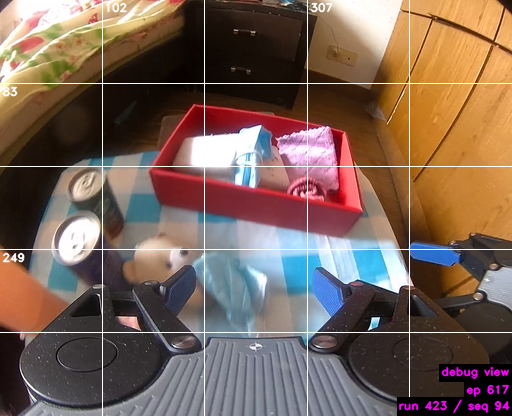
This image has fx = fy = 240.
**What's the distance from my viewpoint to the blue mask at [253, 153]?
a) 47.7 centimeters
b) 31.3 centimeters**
b

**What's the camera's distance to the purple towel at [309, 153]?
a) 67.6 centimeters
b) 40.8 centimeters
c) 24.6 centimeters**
b

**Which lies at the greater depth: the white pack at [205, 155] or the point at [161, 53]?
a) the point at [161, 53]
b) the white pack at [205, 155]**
a

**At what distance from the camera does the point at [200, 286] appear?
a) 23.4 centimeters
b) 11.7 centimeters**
a

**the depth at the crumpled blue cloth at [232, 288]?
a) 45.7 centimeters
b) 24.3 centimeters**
b

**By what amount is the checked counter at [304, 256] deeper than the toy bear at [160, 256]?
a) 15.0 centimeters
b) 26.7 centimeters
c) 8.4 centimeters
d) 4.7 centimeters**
c

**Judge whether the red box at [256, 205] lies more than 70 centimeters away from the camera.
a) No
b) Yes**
a

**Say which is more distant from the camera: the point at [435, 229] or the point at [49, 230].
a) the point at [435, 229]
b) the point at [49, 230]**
a

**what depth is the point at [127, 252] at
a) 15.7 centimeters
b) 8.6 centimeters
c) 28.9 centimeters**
c

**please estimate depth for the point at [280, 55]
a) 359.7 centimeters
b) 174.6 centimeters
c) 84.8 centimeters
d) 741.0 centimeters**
c

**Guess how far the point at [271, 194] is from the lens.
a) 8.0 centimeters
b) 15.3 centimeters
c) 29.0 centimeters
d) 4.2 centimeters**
c

